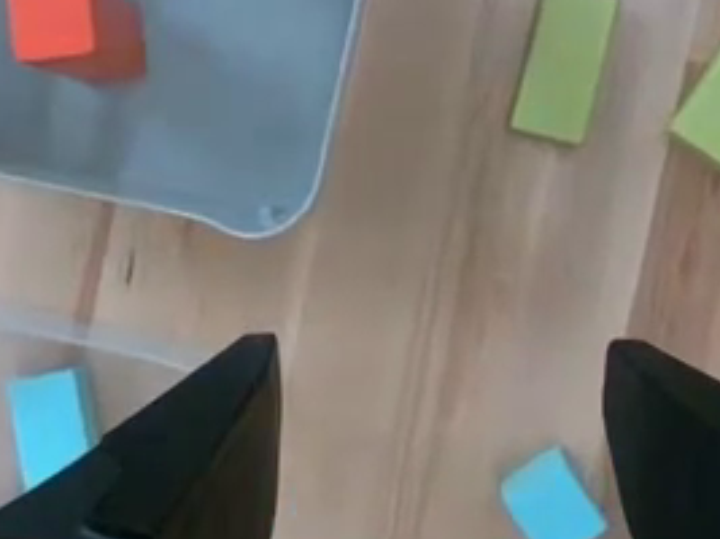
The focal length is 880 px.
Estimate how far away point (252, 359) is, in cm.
9.9
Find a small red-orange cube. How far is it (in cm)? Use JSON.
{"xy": [74, 17], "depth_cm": 30.5}
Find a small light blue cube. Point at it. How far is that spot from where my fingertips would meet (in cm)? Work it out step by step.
Where the fingertips would meet: at (469, 385), depth ~ 11.0 cm
Small light blue cube: at (548, 502), depth ~ 33.5 cm
Ahead = object depth - fingertip depth = 33.5 - 11.0 = 22.5 cm
Right of the fingertips ~ 5.1 cm
Down from the fingertips ~ 8.5 cm
Straight-line distance = sqrt(ahead**2 + right**2 + down**2) = sqrt(22.5**2 + 5.1**2 + 8.5**2) = 24.6 cm
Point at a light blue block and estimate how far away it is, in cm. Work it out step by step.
Pixel: (49, 424)
Edge pixels: (13, 435), (93, 420)
Apparent size = sqrt((93 - 13)**2 + (435 - 420)**2) = 81 px
Actual size ~ 3.2 cm
Distance from the camera = focal length * actual size / apparent size = 880 * 3.2 / 81 = 34.8 cm
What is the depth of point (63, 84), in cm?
36.6
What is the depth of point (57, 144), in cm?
36.7
